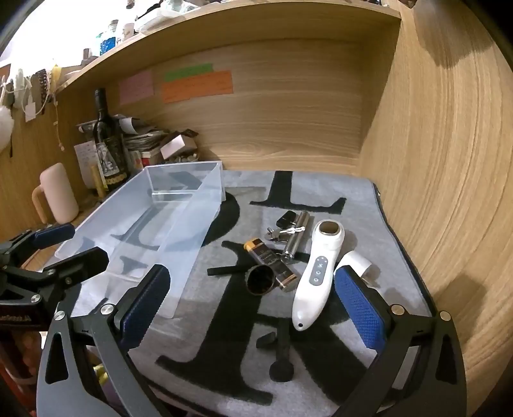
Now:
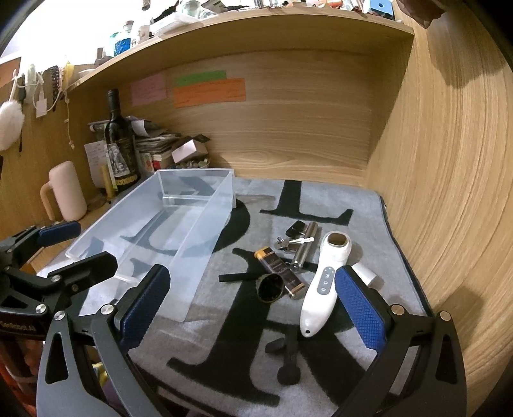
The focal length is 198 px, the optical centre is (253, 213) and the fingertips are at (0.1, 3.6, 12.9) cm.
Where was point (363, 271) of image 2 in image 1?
[358, 259]
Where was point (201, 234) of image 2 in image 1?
[190, 228]
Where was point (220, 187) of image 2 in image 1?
[206, 179]
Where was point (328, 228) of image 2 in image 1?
[320, 217]
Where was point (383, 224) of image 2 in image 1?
[378, 211]
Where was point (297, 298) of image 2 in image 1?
[289, 290]
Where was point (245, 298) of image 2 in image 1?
[235, 291]
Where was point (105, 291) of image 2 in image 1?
[95, 290]
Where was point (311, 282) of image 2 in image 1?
[303, 273]
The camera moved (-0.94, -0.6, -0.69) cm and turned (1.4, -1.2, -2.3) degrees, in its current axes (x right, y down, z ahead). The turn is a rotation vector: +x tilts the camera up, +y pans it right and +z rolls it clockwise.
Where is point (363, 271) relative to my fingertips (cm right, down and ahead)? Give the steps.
In image 1: (358, 259)
Lens distortion: too large to triangulate
Estimated depth ≈ 17.5 cm
Right of the camera ≈ 11.4 cm
Down from the camera ≈ 6.1 cm
From the fingertips = (right, down, depth) - fingertips = (11.4, 6.1, 17.5) - (0.1, 3.6, 12.9) = (11.3, 2.5, 4.6) cm
Would closing now pinch that exact spot? no
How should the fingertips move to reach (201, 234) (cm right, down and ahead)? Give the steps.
In image 1: (190, 228)
Lens distortion: small
With the camera's turn undone = (190, 228) rotated by (-1.4, 1.2, 2.3) degrees = (194, 230)
Disparity in x = 194 - 201 = -7 px, too small to triangulate
Estimated depth ≈ 21.4 cm
Right of the camera ≈ -5.8 cm
Down from the camera ≈ 2.4 cm
From the fingertips = (right, down, depth) - fingertips = (-5.8, 2.4, 21.4) - (0.1, 3.6, 12.9) = (-5.9, -1.2, 8.5) cm
Would closing now pinch that exact spot? no
